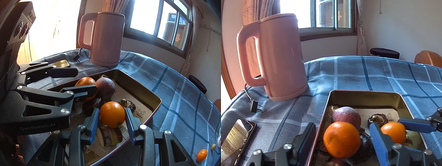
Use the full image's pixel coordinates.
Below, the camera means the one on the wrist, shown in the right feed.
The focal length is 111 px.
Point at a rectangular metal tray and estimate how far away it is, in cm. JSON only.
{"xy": [363, 95], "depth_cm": 22.9}
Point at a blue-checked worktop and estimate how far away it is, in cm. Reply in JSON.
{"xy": [381, 73], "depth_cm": 37.3}
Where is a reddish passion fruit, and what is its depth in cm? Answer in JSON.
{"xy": [347, 116], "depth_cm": 15.8}
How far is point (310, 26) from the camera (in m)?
1.18
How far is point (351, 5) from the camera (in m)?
1.69
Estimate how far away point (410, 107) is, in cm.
24.2
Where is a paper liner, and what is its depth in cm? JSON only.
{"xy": [393, 114], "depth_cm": 22.3}
